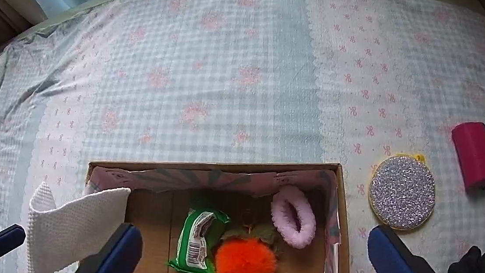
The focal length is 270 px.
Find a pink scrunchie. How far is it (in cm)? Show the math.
Location: (293, 217)
Edge pixels: (279, 190), (307, 245)
Size in the image = √((307 − 279)² + (245 − 190)²) = 62 px
Physical size ≈ 7.5 cm
Distance from the camera = focal length × physical size ÷ size in the image = 270 × 7.5 ÷ 62 = 32.7 cm
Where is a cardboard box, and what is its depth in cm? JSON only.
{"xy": [343, 246], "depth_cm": 25.0}
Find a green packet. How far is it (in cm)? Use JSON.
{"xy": [200, 241], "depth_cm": 31.8}
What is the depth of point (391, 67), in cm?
41.3
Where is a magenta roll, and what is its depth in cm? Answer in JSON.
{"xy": [474, 156], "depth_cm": 30.4}
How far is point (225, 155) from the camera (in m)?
0.400
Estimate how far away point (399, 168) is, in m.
0.344
